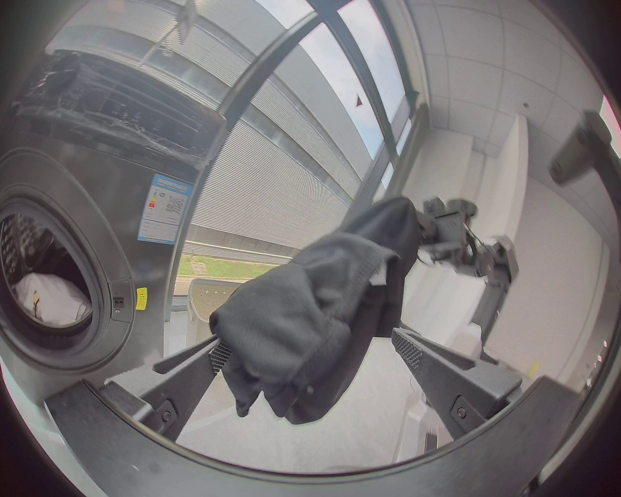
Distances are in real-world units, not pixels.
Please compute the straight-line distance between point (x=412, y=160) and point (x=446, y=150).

~76.4 centimetres

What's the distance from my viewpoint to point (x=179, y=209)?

About 22.5 centimetres.

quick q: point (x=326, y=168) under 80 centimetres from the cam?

No.

